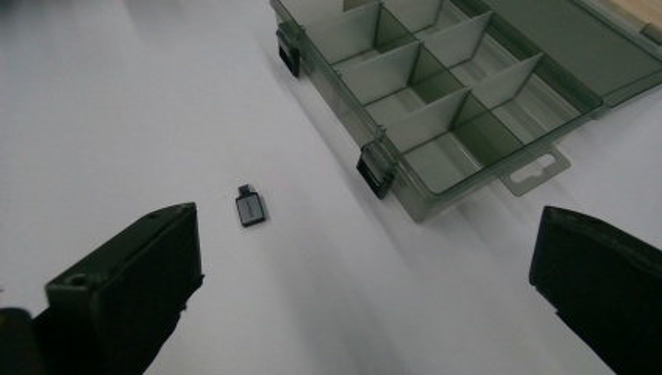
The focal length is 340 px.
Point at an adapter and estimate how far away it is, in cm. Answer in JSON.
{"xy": [252, 210], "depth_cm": 20.5}
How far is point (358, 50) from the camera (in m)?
0.269
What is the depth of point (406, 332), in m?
0.179
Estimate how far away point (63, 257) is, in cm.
19.9
